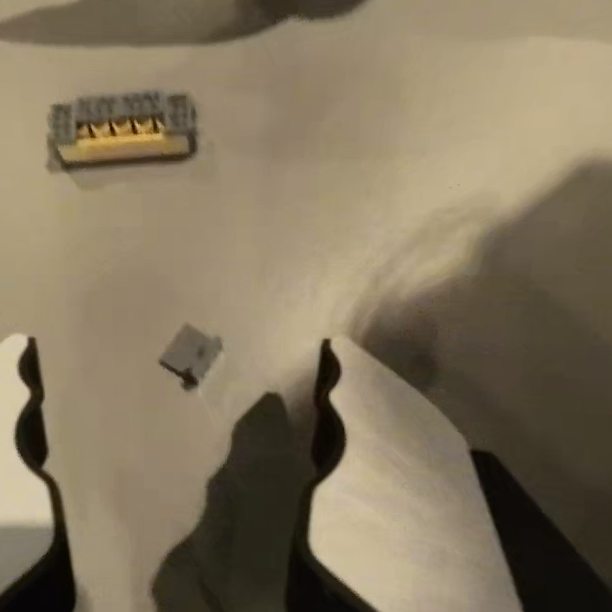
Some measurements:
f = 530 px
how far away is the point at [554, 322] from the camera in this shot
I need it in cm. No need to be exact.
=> It's 20 centimeters away.
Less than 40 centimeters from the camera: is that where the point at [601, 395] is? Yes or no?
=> Yes
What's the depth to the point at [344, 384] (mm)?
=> Looks like 110 millimeters.
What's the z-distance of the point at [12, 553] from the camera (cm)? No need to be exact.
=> Its depth is about 6 centimeters.
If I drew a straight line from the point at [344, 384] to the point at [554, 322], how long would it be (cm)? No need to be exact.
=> Somewhere around 12 centimeters.
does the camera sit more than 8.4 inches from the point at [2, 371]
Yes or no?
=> No
